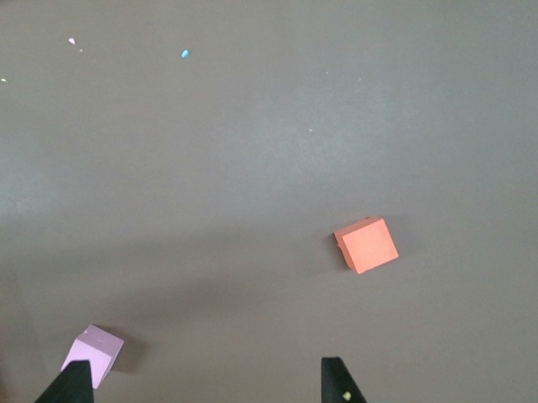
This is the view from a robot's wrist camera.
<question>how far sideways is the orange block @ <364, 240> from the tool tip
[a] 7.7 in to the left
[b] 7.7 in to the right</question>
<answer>[b]</answer>
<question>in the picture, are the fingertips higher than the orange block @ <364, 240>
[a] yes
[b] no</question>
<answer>[b]</answer>
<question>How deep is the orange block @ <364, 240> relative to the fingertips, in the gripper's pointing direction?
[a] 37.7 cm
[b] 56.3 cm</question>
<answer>[a]</answer>
